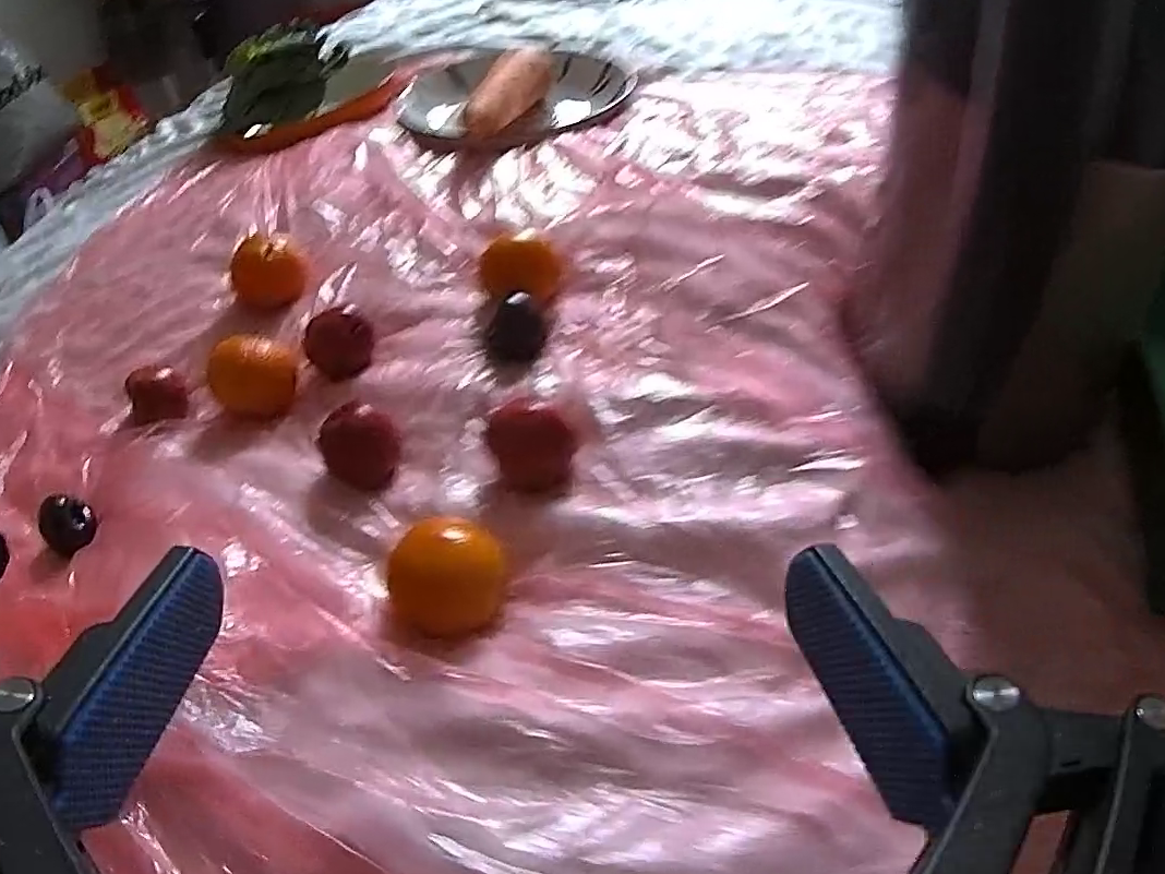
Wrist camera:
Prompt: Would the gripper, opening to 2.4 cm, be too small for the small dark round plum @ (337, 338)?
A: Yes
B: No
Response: A

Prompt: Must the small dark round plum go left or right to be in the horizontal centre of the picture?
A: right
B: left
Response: A

